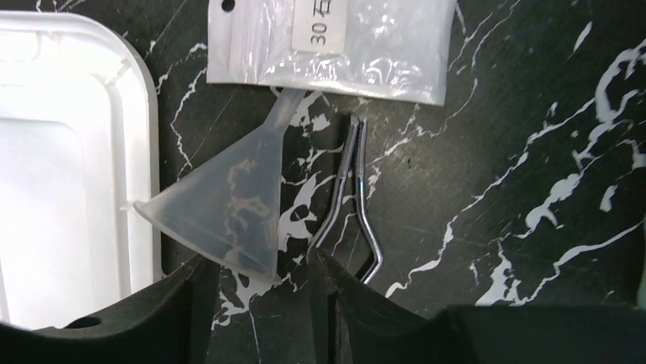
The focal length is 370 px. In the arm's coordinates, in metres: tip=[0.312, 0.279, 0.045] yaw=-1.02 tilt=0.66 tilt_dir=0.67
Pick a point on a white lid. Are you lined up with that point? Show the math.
White lid: pixel (33, 236)
Spot straight below the gripper: (261, 255)
Error right in the picture ≈ -0.115 m
Error up in the picture ≈ -0.001 m
Picture right, in the arm's axes = (cos(yaw), sin(yaw)) = (cos(-1.02), sin(-1.02)) = (0.523, -0.852)
Picture up, in the arm's axes = (-sin(yaw), cos(yaw)) = (0.852, 0.523)
Move = error right × picture right + error up × picture up = -0.115 × (0.523, -0.852) + (-0.001) × (0.852, 0.523) = (-0.061, 0.097) m
Target = tip + move = (0.312, 0.279) + (-0.061, 0.097) = (0.251, 0.376) m
Length of the move = √((-0.061)² + 0.097²) = 0.115 m
Lined up (within 0.02 m)? 0.115 ≥ 0.02, so no
